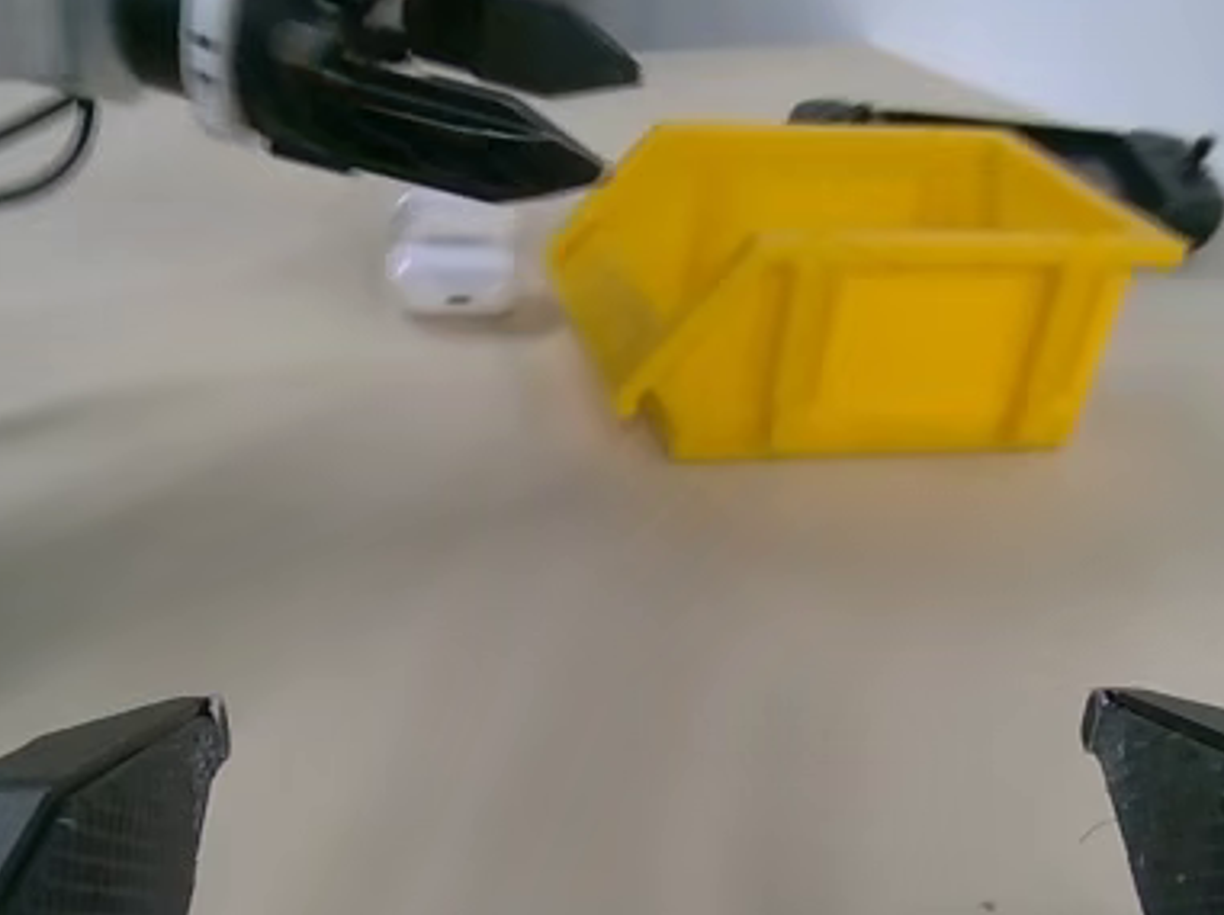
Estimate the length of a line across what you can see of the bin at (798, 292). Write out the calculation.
Real size: about 18.4 cm
Edge pixels: (560, 292), (1122, 292)
Size in pixels = 1122 - 560 = 562 px
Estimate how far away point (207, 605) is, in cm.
32.7
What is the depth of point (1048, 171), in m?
0.447
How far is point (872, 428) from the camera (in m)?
0.417
